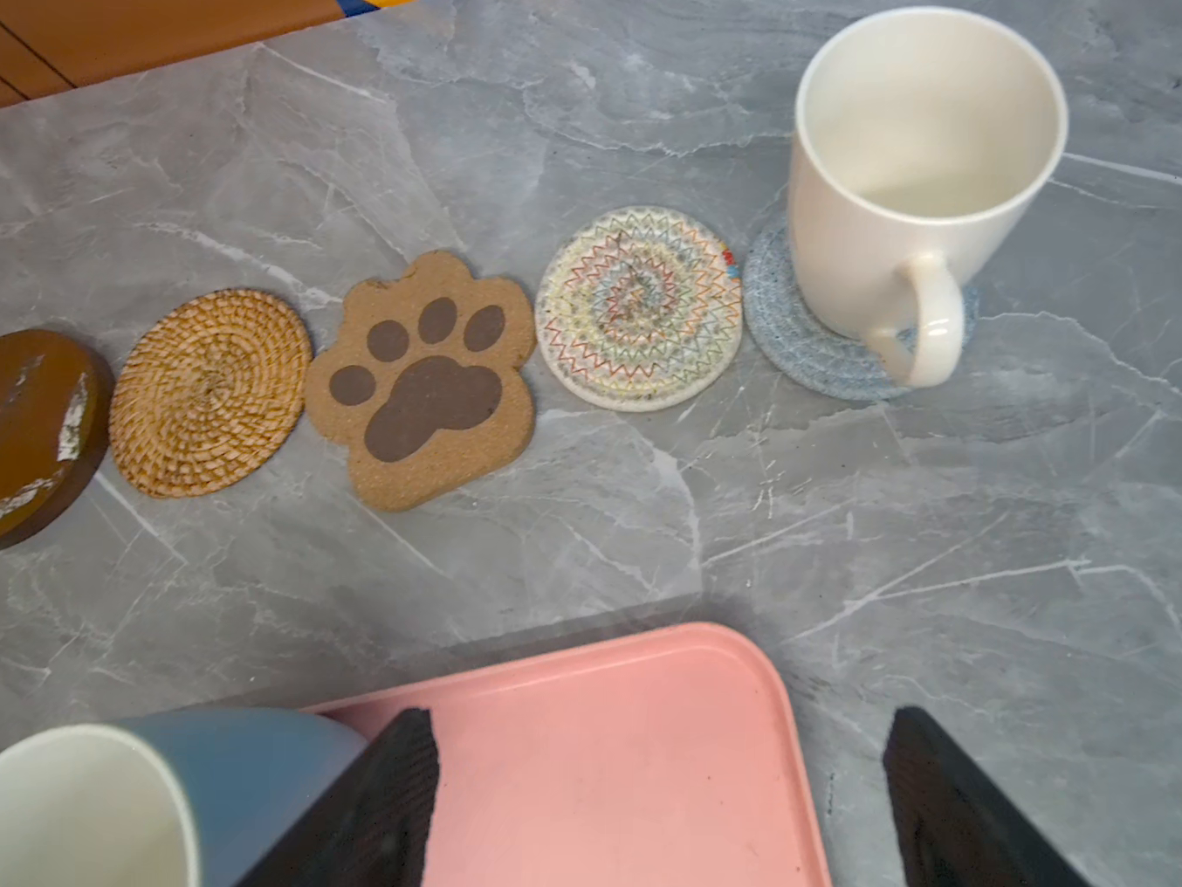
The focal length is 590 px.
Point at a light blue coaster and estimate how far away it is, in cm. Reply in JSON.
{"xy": [821, 359], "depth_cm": 27.0}
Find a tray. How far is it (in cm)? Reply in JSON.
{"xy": [622, 814], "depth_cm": 22.1}
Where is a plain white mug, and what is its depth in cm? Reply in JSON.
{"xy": [931, 107], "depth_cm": 22.2}
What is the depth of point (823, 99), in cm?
20.7
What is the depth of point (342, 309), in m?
0.311
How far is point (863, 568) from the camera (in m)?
0.245
